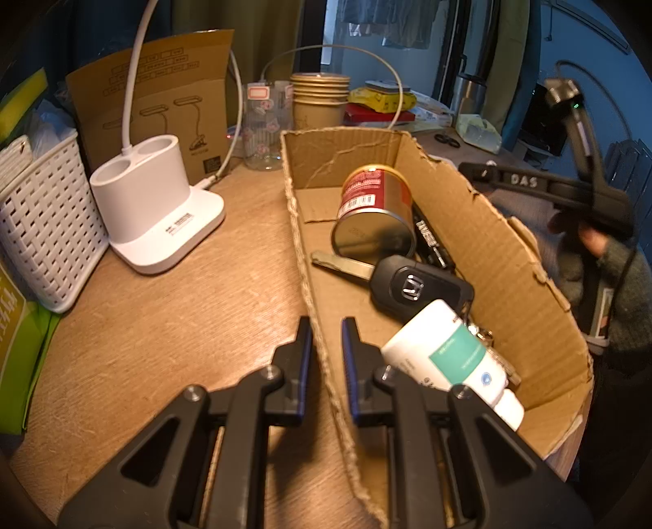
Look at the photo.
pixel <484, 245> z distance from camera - 14.4 cm
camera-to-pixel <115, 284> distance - 14.8 cm
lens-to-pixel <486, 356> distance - 8.5 cm
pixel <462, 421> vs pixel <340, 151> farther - pixel <340, 151>
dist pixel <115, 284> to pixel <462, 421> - 23.0 cm
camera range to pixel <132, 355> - 11.6 cm
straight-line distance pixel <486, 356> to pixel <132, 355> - 19.5 cm
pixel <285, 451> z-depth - 9.7 cm
